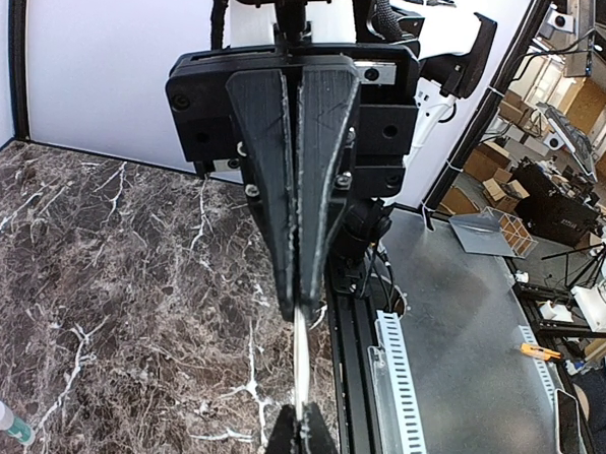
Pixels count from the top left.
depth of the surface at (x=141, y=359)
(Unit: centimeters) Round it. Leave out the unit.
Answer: 37
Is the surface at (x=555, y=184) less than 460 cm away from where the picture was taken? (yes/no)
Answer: yes
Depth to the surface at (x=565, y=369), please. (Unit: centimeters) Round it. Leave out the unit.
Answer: 58
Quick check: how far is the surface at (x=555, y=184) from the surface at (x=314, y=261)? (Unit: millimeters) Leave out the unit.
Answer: 3748
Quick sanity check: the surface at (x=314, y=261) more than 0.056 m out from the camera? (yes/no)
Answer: yes
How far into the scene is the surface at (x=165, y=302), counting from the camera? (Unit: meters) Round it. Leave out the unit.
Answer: 0.44
